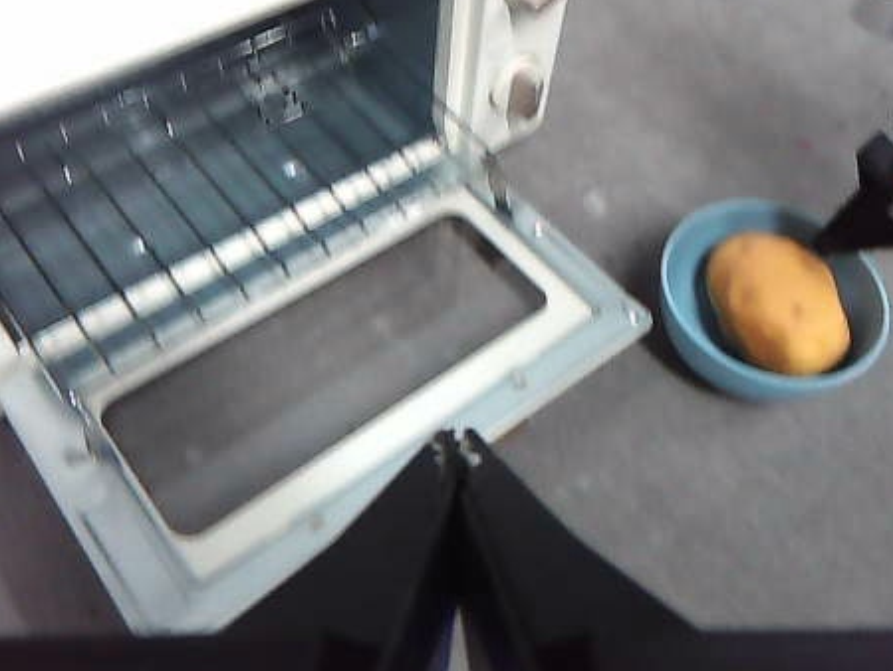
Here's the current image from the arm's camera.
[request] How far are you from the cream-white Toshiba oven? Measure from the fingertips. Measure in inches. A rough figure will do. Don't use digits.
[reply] Sixteen inches
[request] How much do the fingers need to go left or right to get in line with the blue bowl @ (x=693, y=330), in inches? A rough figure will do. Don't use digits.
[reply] Right: five inches
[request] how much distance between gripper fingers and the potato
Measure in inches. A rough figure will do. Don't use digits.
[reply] Sixteen inches
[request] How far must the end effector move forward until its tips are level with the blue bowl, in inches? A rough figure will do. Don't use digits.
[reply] Thirteen inches
